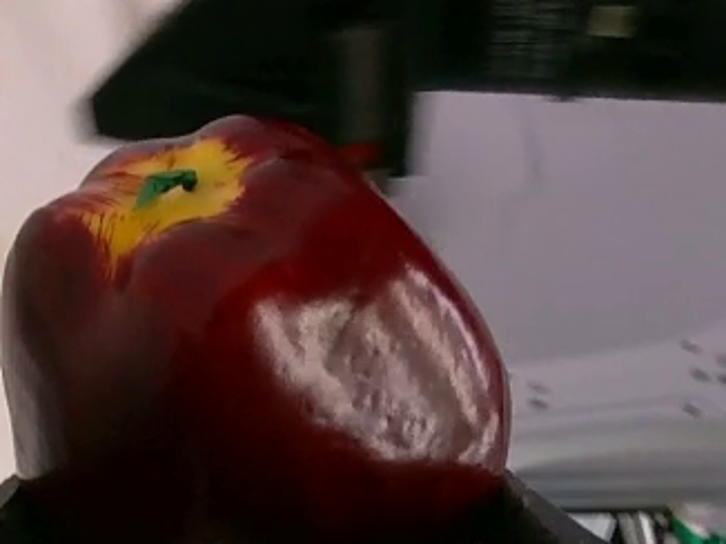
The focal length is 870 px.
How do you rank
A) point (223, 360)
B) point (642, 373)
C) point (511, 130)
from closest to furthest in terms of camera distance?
point (223, 360) < point (642, 373) < point (511, 130)

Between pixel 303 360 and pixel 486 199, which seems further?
pixel 486 199

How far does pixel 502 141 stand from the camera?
819 mm

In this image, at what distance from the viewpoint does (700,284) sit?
813 millimetres

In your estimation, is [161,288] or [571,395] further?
[571,395]

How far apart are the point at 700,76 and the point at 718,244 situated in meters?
0.623

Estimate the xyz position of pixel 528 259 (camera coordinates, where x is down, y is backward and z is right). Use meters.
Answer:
(-0.011, -0.862, 0.157)

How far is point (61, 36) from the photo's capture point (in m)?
0.509

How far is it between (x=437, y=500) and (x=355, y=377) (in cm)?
2.2

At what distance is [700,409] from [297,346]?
15.91 inches

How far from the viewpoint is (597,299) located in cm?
85.6

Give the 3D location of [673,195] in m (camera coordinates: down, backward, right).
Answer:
(-0.064, -0.785, 0.263)

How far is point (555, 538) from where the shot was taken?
11.0cm

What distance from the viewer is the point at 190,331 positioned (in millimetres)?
100

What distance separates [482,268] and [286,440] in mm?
794

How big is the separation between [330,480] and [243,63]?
16.7 centimetres

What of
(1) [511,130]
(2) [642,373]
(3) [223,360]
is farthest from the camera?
(1) [511,130]

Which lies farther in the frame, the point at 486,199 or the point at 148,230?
the point at 486,199

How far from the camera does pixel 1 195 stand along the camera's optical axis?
17.79 inches

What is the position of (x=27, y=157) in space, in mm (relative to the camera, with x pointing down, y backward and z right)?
(-64, -473, -185)

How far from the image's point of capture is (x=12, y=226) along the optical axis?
1.495ft

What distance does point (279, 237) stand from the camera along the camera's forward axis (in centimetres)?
10.8

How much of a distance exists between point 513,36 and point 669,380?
0.310m
